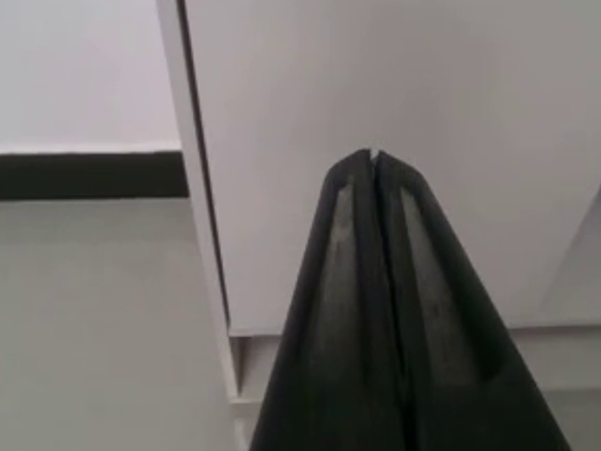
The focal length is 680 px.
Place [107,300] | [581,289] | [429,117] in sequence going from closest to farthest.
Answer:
[429,117], [581,289], [107,300]

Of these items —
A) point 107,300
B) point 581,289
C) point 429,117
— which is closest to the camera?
point 429,117

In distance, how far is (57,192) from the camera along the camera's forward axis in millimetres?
663

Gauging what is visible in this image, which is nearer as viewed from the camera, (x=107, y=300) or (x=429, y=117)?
(x=429, y=117)

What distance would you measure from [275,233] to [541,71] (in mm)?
165

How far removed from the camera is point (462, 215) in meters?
0.378

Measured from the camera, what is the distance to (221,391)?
57.5 centimetres

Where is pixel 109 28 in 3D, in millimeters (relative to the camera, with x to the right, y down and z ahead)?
(-155, -160, 540)

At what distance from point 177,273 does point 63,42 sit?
0.227 m

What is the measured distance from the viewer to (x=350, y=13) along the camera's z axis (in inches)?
10.71

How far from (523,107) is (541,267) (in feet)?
0.473

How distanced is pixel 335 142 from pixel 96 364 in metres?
0.361

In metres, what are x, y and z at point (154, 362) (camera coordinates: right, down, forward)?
(-0.126, 0.118, 0.589)

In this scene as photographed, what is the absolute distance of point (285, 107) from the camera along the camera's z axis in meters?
0.309

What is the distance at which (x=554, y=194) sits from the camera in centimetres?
36.9

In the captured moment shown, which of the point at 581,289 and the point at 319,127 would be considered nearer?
the point at 319,127

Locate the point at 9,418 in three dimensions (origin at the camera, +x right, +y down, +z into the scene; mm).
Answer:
(-239, 158, 561)

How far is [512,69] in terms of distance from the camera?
0.977 feet

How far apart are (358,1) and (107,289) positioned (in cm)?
43.7

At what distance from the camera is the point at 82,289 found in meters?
0.625

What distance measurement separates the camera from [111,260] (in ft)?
2.108

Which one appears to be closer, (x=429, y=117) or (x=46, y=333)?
(x=429, y=117)

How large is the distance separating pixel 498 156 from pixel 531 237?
3.15 inches
